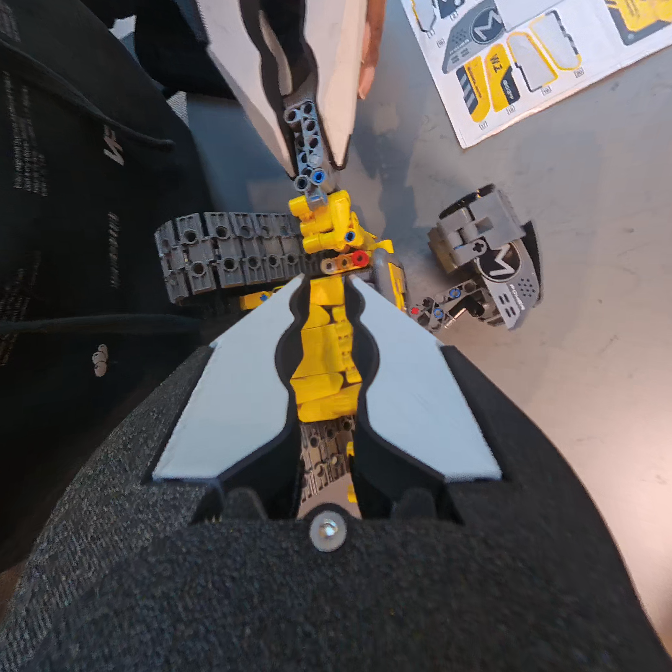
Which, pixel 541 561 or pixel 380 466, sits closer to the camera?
pixel 541 561

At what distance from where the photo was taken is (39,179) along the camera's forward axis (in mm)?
167

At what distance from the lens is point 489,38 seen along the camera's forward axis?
0.680 ft

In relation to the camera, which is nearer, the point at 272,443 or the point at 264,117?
the point at 272,443

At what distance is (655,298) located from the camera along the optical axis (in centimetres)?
20.4

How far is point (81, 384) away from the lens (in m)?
0.196

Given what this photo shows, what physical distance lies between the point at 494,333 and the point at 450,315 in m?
0.059

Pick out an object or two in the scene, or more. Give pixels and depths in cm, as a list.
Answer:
- grey beam [306,140]: 14.3 cm
- sticker sheet [539,19]: 19.7 cm
- grey motor block [491,254]: 15.8 cm

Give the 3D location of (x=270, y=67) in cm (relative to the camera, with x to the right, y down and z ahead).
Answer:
(-2.8, -12.0, 14.0)

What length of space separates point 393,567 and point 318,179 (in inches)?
5.47

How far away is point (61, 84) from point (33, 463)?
8.06 inches

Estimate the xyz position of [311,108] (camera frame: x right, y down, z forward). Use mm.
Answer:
(-10, -102, 142)

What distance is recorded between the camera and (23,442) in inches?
6.88

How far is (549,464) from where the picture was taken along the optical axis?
0.222 feet

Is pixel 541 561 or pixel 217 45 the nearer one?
pixel 541 561

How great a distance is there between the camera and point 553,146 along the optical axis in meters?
0.207

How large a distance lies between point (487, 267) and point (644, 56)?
17.1 cm

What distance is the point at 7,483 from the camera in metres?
0.175
